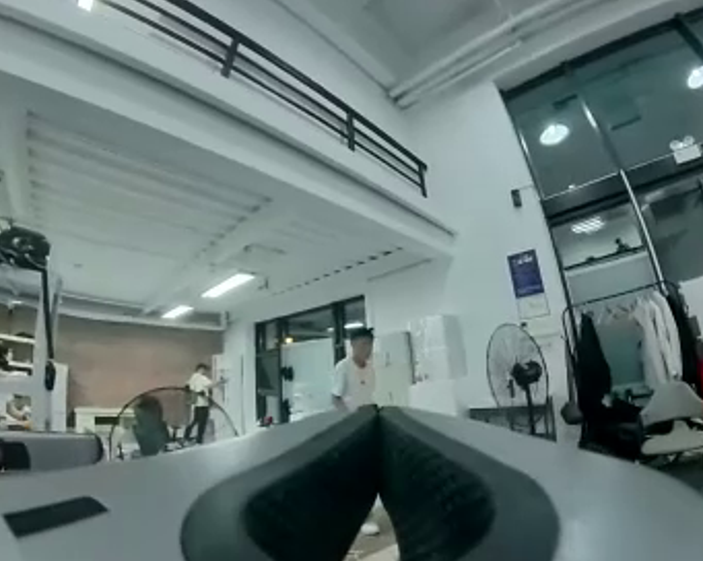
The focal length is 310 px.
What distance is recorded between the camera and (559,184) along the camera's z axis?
116.69 inches

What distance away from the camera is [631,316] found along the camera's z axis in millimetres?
2081

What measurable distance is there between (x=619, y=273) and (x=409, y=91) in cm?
356.6

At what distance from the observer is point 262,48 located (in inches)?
86.34

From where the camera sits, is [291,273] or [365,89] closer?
[365,89]

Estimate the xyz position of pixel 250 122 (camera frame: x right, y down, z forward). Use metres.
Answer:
(-0.636, -0.956, 1.741)

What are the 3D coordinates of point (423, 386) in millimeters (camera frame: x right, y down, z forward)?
(702, 1063, 2975)

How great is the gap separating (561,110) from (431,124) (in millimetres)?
1747

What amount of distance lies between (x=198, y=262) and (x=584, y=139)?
483.3cm

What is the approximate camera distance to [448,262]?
3.483m

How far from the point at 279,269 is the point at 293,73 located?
2.593 meters

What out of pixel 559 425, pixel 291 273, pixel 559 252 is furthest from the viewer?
pixel 291 273

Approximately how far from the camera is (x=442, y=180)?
3.713 metres

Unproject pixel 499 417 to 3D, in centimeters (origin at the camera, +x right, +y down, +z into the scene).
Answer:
(139.4, 134.0, 268.3)

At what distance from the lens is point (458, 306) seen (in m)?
3.315

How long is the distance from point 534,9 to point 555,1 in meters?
0.268

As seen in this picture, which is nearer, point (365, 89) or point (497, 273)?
point (497, 273)

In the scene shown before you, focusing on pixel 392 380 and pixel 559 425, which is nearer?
pixel 559 425

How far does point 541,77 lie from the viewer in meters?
3.173

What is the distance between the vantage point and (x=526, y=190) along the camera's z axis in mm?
2949

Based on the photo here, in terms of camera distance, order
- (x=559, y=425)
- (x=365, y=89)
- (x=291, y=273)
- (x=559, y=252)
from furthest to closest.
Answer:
(x=291, y=273) > (x=365, y=89) > (x=559, y=252) > (x=559, y=425)

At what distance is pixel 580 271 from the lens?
2.732m

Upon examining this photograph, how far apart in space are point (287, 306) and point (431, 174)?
345.5 cm
